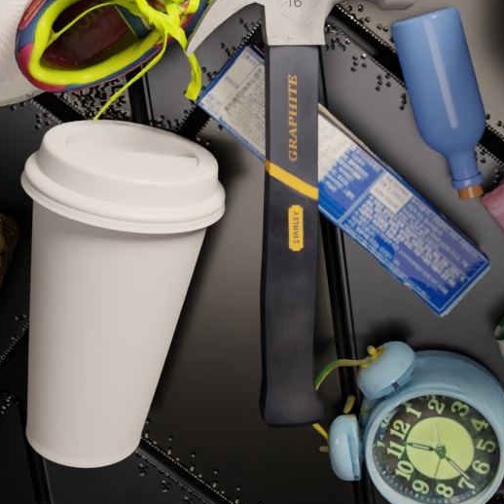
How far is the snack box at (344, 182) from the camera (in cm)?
62.4
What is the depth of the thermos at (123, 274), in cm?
61.7
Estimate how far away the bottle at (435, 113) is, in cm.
61.8
